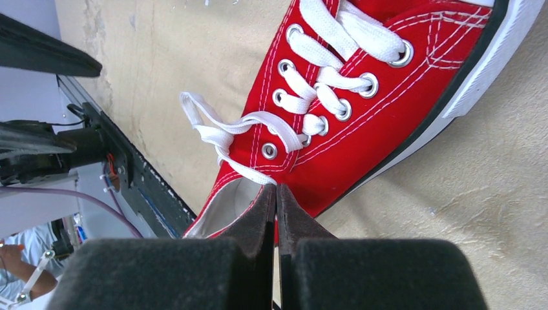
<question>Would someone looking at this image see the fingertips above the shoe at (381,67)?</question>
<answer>No.</answer>
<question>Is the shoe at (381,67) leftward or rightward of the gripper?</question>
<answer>Right.</answer>
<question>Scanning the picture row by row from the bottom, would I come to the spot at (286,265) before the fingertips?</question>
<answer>Yes.</answer>
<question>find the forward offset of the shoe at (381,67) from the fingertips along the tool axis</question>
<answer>~0.4 in.</answer>
